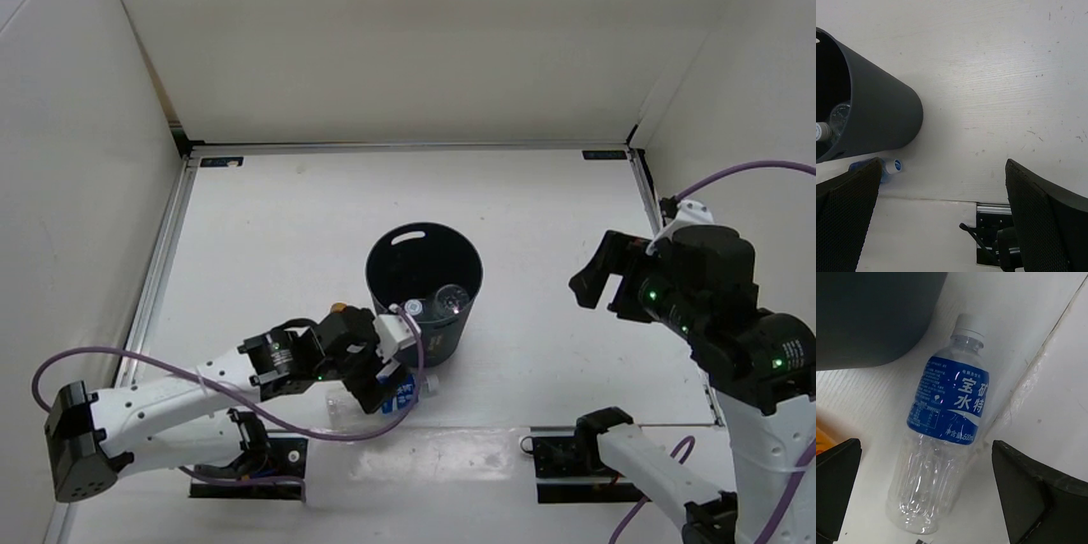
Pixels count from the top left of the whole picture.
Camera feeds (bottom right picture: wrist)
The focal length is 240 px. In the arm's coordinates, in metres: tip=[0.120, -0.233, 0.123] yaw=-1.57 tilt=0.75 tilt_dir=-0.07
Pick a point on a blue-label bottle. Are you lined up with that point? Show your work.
Blue-label bottle: pixel (947, 414)
Where the gripper would land, going straight down: (923, 429)
Error right in the image ≈ 0.020 m
Error up in the image ≈ 0.013 m
Image right, in the arm's axes = (cos(yaw), sin(yaw)) = (cos(-1.57), sin(-1.57)) = (0.001, -1.000)
Image up, in the arm's axes = (-sin(yaw), cos(yaw)) = (1.000, 0.001)
Move = error right × image right + error up × image up = 0.020 × (0.001, -1.000) + 0.013 × (1.000, 0.001) = (0.013, -0.020) m
Target = tip + move = (0.120, -0.233) + (0.013, -0.020) = (0.133, -0.253) m
Length of the move = √(0.013² + (-0.020)²) = 0.024 m
Lined up (within 0.02 m)? 0.024 ≥ 0.02, so no
